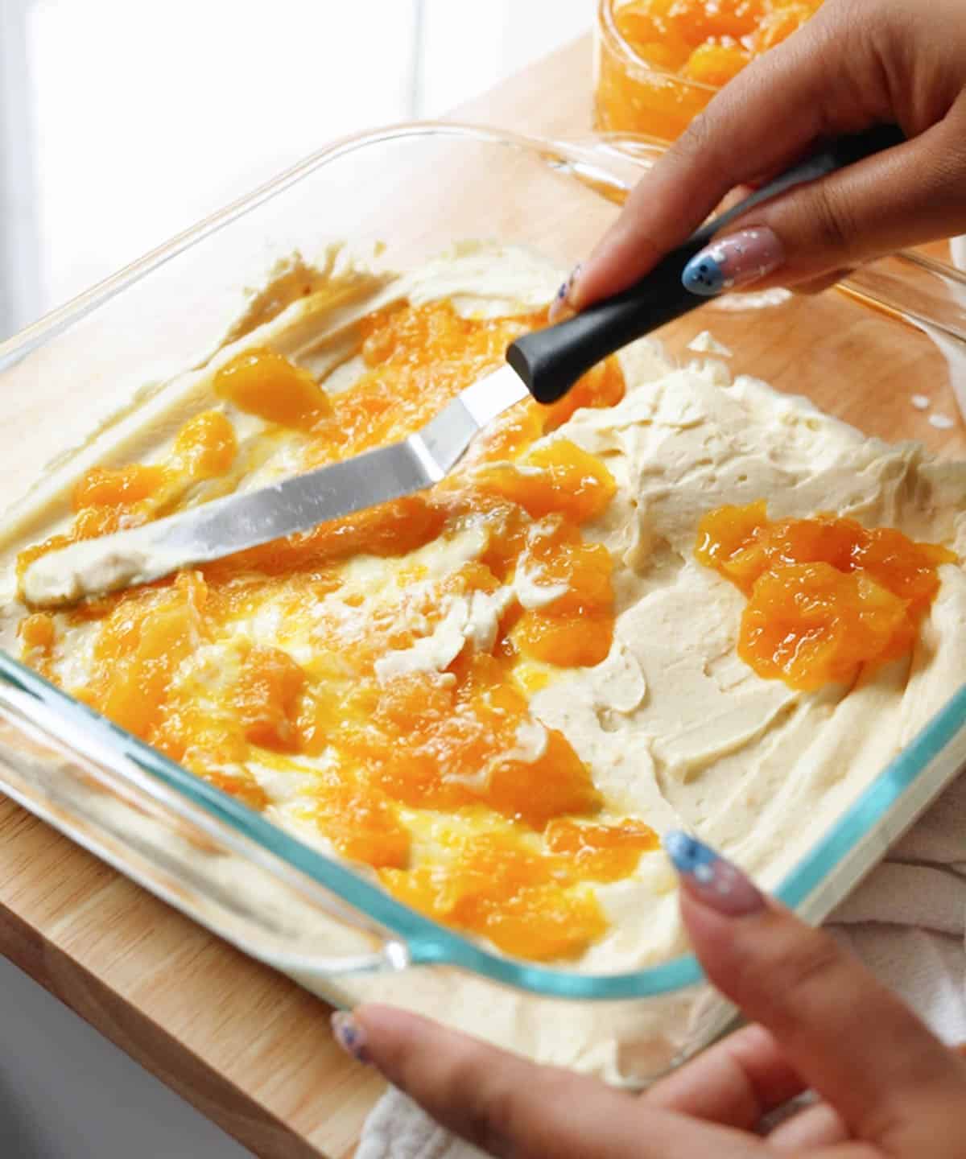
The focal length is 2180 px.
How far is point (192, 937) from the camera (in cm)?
42.6
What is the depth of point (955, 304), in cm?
52.4
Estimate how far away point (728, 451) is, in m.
0.50
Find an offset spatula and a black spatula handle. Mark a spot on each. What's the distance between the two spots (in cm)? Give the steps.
Offset spatula: at (427, 445), depth ~ 49.2 cm
Black spatula handle: at (660, 285), depth ~ 47.8 cm
Offset across the image ~ 6.2 cm
Depth offset = 49.2 - 47.8 = 1.4 cm
Total distance = sqrt(offset across the image**2 + depth offset**2) = sqrt(6.2**2 + 1.4**2) = 6.4 cm
